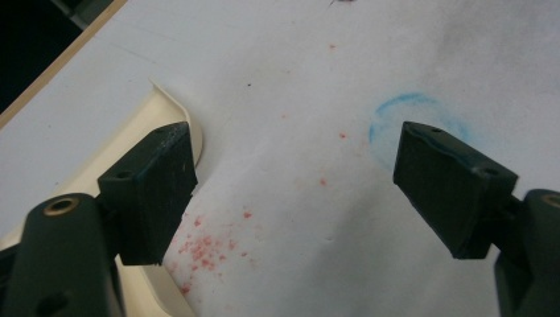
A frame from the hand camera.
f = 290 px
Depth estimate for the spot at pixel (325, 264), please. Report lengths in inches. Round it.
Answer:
5 inches
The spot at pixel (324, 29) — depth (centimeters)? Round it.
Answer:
21 centimeters
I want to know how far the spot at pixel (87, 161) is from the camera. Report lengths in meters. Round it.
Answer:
0.24 meters
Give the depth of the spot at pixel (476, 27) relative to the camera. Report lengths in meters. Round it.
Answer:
0.16 meters
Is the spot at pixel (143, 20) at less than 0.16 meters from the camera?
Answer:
No
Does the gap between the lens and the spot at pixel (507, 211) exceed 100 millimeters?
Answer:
No
